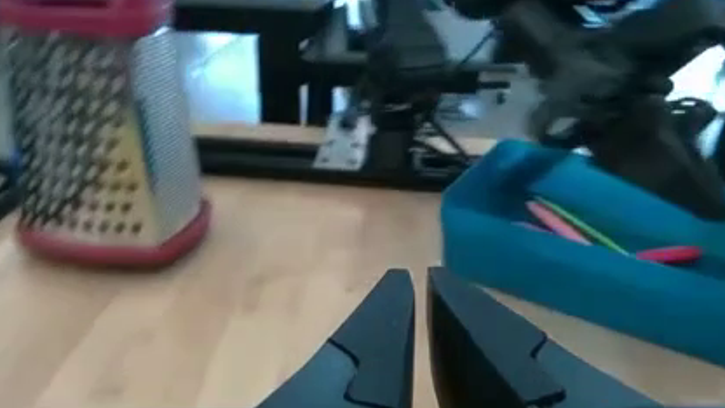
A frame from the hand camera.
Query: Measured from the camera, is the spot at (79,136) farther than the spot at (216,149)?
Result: No
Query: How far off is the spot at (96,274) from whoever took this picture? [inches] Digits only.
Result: 18.1
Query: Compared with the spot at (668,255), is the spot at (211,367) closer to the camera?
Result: Yes
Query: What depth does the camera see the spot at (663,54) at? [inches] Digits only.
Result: 14.0
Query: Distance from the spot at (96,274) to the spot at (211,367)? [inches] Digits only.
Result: 6.0
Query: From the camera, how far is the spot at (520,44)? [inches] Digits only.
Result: 16.4
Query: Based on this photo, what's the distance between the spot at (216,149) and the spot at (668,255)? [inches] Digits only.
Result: 19.2
